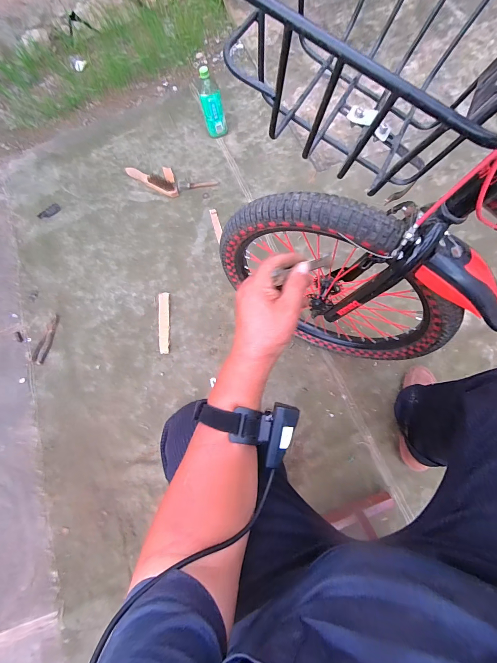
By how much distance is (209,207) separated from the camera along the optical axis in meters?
1.04

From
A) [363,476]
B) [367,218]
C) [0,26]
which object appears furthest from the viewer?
[0,26]

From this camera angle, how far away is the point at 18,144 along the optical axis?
1.19m

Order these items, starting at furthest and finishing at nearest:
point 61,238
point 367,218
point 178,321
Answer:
point 61,238
point 178,321
point 367,218

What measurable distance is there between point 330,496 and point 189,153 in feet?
4.06

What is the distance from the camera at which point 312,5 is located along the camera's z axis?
1255 mm

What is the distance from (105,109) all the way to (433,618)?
5.457 feet

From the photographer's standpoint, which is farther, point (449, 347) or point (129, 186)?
point (129, 186)

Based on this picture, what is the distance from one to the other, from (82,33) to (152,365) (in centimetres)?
149.9

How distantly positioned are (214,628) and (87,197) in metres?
1.24

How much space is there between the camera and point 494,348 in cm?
75.5

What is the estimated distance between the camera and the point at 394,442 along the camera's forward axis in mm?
768

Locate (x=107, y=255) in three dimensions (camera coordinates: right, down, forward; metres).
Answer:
(-0.482, -0.262, 1.020)

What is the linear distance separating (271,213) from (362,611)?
485 millimetres

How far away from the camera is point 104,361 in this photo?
0.93 m

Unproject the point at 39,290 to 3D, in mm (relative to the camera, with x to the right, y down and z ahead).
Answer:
(-707, -138, 1010)

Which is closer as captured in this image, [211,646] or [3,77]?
[211,646]

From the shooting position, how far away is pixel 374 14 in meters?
1.21

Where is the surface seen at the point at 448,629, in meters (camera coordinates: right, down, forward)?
(0.146, 0.217, 0.218)

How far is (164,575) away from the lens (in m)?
0.25

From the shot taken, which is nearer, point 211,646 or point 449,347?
point 211,646

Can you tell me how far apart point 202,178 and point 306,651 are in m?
1.19

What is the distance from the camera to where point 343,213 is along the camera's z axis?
0.42 metres
